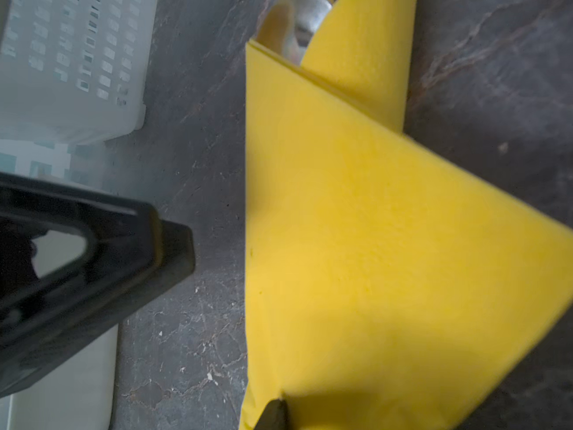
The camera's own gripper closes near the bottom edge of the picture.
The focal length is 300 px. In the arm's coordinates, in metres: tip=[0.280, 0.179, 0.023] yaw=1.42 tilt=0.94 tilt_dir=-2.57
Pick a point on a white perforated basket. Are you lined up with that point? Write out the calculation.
White perforated basket: pixel (61, 85)
Spot straight below the gripper: (316, 420)
Offset right in the image ≈ -0.204 m
Offset up in the image ≈ 0.187 m
Image right, in the arm's axes = (cos(yaw), sin(yaw)) = (cos(1.42), sin(1.42)) = (0.150, 0.989)
Image up, in the arm's axes = (-sin(yaw), cos(yaw)) = (-0.989, 0.150)
Move = offset right · image right + offset up · image up = -0.204 · (0.150, 0.989) + 0.187 · (-0.989, 0.150) = (-0.216, -0.174) m
New position = tip + move = (0.280, 0.179) + (-0.216, -0.174) = (0.064, 0.005) m
Length of the move = √((-0.216)² + (-0.174)²) = 0.277 m
Lined up (within 0.02 m)? 0.277 ≥ 0.02, so no
